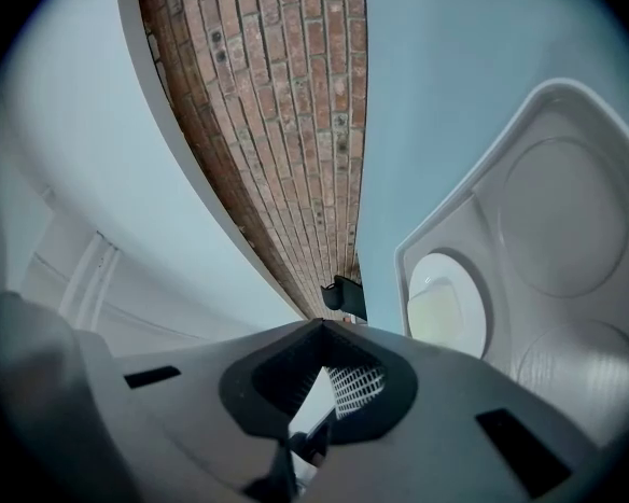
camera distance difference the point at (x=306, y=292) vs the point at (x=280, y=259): 0.6 m
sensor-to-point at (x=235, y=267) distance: 1.1 m
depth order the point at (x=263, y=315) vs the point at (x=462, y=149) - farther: the point at (x=263, y=315)
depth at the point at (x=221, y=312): 2.4 m
